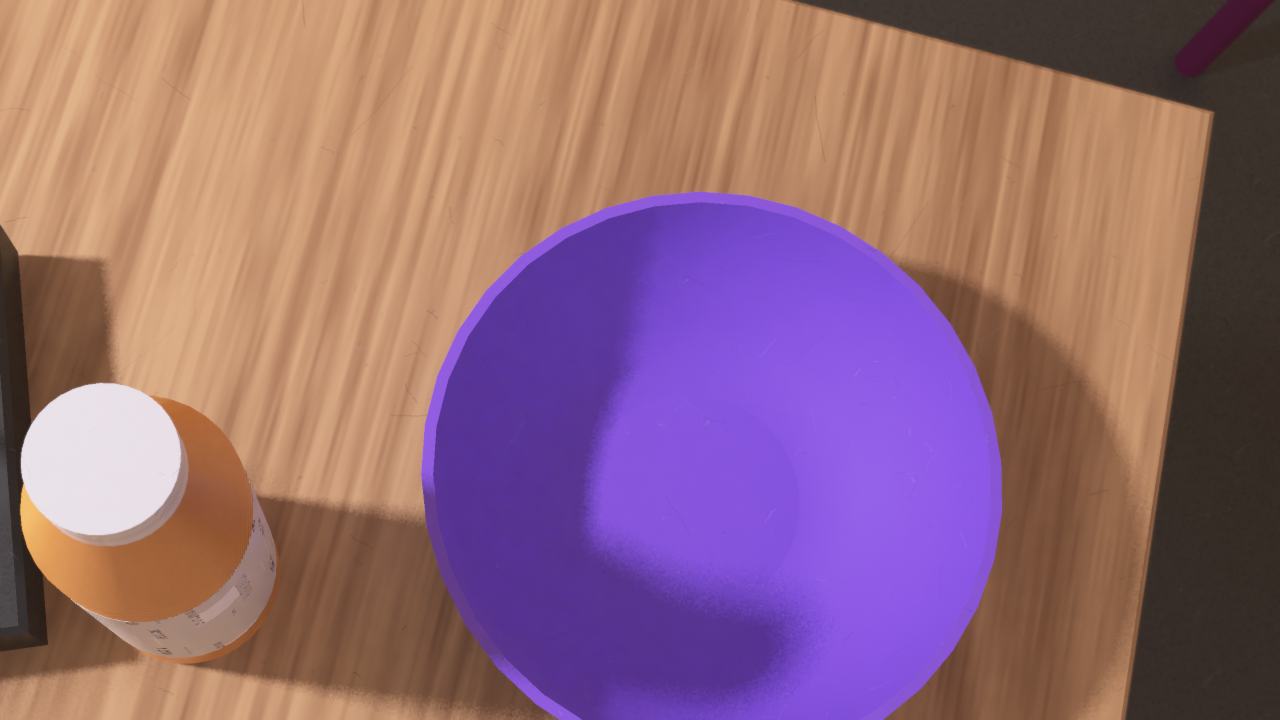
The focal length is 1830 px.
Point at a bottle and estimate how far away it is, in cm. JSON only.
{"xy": [148, 522], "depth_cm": 35.4}
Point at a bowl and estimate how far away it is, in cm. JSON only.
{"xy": [711, 469], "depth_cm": 51.8}
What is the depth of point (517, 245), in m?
0.533
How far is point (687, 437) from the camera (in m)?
0.519
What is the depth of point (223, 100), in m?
0.533
